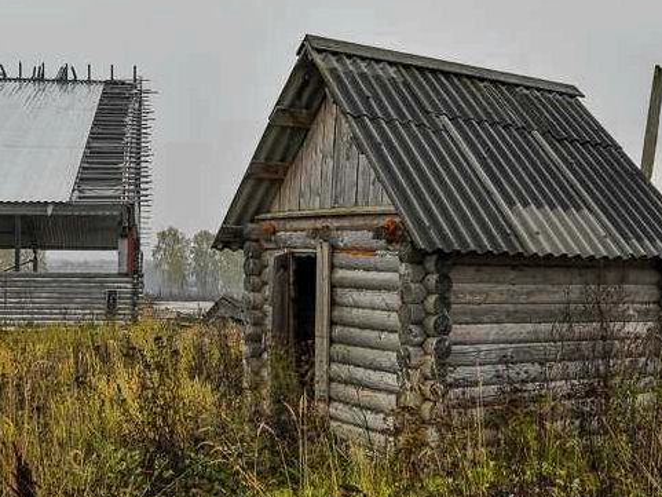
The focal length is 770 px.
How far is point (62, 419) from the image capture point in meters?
7.50

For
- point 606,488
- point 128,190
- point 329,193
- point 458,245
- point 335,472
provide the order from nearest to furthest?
point 606,488
point 335,472
point 458,245
point 329,193
point 128,190

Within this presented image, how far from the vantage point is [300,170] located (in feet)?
32.2

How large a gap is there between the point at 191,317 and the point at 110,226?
5430 mm

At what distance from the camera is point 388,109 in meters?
9.10

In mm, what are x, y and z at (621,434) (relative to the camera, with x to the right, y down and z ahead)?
(2232, 1423, 6095)

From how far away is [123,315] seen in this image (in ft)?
68.7

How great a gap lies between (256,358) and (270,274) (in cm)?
119

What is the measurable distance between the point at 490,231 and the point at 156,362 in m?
5.08

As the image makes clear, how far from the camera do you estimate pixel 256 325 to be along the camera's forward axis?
10530mm

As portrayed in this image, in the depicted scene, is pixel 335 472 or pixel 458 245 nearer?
pixel 335 472

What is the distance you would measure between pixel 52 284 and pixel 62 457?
1566 centimetres

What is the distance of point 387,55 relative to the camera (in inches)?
385

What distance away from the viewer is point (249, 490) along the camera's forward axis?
21.2 ft

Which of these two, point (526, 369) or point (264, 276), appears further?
point (264, 276)

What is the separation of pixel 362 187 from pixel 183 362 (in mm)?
5325

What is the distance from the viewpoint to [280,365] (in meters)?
9.69

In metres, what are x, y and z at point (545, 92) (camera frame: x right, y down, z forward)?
(3.18, -2.33, 11.48)

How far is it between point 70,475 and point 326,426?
11.4 ft

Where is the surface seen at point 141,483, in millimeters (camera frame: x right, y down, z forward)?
(-1534, 1884, 6193)

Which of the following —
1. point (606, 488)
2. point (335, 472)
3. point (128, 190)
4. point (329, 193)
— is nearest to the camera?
point (606, 488)

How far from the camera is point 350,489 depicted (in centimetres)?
532

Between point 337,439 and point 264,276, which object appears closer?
point 337,439
